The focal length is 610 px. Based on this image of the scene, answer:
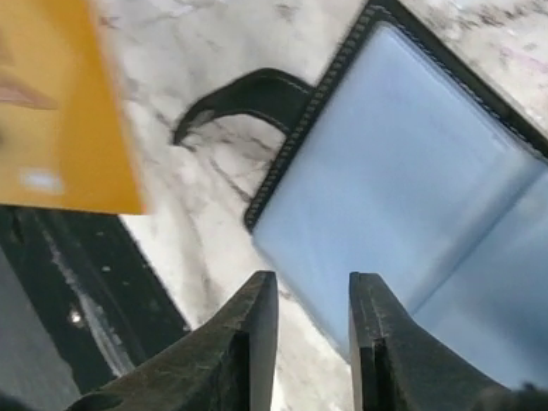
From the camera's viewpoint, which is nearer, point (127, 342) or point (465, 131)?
point (465, 131)

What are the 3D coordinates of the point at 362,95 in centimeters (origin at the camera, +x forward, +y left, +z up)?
(18.3, -2.7, 3.3)

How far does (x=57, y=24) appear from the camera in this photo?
0.12 metres

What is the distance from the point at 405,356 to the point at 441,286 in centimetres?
9.1

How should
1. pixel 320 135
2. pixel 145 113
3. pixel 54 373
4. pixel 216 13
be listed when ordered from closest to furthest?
pixel 320 135 → pixel 216 13 → pixel 145 113 → pixel 54 373

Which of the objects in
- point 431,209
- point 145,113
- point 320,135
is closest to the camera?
point 431,209

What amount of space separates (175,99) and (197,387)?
0.20 m

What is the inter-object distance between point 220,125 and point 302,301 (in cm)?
8.0

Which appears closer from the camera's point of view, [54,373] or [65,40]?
[65,40]

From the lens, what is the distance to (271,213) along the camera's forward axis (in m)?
0.22

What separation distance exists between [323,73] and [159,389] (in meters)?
0.14

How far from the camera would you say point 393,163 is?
7.04 inches

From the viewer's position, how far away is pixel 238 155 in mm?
244

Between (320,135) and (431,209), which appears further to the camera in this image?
(320,135)

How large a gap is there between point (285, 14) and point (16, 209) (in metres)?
0.26

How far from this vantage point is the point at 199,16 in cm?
24.8

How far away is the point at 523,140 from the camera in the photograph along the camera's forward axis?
0.508ft

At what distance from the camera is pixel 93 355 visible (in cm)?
35.8

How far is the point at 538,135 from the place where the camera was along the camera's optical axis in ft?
0.50

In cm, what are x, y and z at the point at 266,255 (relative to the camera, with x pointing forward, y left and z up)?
(22.2, 0.2, -1.8)

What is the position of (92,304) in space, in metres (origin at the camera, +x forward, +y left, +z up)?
(0.352, 0.100, -0.055)

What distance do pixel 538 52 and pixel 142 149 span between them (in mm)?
193

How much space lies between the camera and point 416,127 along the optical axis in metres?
0.17
